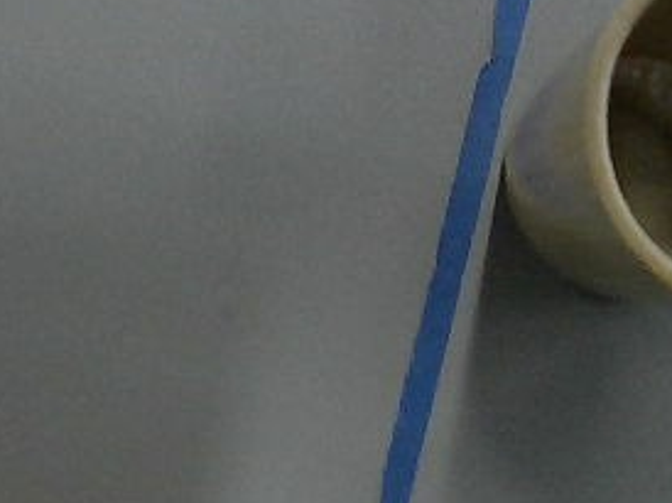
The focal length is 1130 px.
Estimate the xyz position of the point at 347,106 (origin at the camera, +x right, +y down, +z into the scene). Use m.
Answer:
(0.003, -0.044, 0.347)

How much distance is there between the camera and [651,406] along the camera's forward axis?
34.5 centimetres

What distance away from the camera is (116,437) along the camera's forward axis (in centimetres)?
34.8

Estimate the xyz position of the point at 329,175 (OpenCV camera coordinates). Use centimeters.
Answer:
(-0.2, -2.3, 34.7)

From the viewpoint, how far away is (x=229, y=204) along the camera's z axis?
34.8cm

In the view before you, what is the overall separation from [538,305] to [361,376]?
2.30 inches

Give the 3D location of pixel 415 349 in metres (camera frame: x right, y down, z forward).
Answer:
(0.024, 0.030, 0.346)

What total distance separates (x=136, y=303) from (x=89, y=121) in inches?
2.25

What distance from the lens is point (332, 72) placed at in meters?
0.347

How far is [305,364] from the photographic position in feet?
1.138

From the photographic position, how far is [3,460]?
34.8 centimetres

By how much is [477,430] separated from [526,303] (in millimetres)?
42

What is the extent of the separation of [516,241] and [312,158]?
0.067 metres

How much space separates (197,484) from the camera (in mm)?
347

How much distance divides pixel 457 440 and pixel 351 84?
11.4 cm

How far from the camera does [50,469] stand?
348mm

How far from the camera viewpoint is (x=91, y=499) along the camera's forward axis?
0.348 metres
